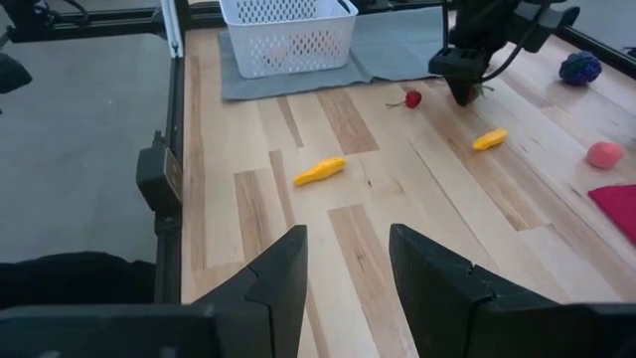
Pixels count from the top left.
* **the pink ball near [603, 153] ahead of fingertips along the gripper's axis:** 10.5 inches
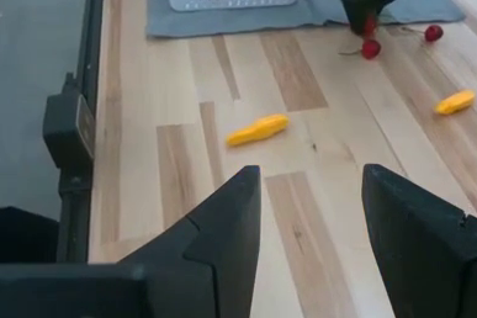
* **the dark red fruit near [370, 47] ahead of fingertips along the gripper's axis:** 15.1 inches
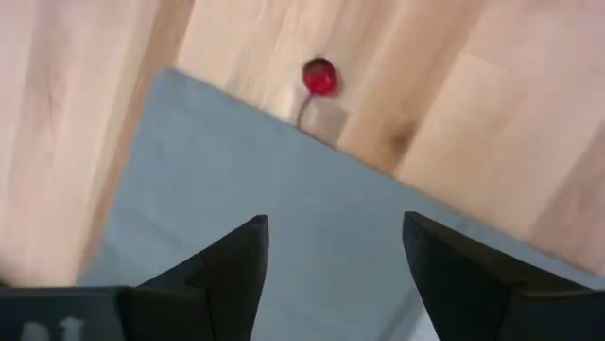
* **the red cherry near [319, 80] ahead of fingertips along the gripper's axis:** 3.8 inches
